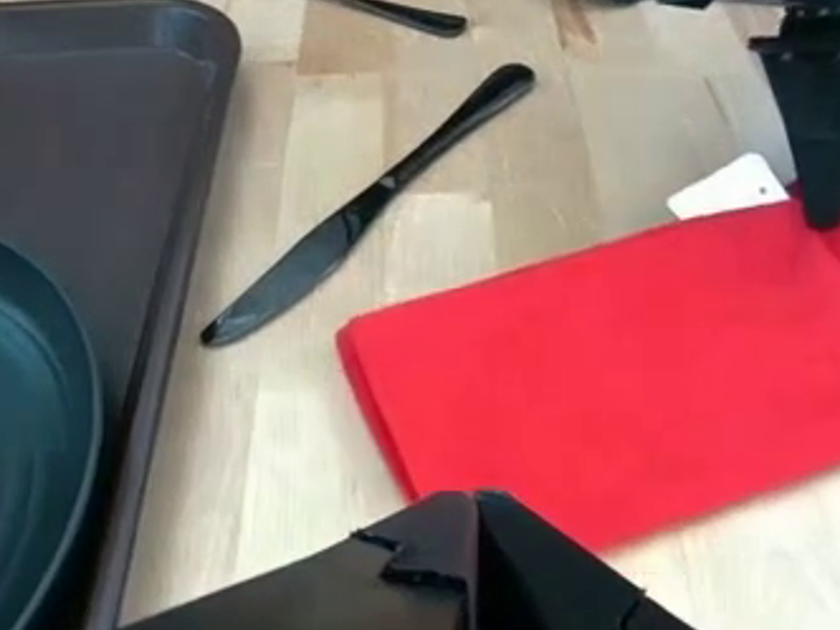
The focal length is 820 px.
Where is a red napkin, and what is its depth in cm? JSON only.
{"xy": [638, 380], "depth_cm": 29.5}
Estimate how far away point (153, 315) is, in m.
0.310
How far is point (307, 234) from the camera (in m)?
0.357
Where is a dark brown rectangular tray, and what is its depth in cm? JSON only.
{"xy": [18, 117], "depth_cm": 41.8}
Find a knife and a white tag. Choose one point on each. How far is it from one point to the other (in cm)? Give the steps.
Knife: at (317, 254), depth: about 34.6 cm
White tag: at (740, 188), depth: about 35.8 cm
Difference across the image: about 18.7 cm
Depth difference = 35.8 - 34.6 = 1.2 cm
Total distance = sqrt(difference across the image^2 + depth difference^2) = sqrt(18.7^2 + 1.2^2) = 18.7 cm
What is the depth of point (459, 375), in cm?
30.0
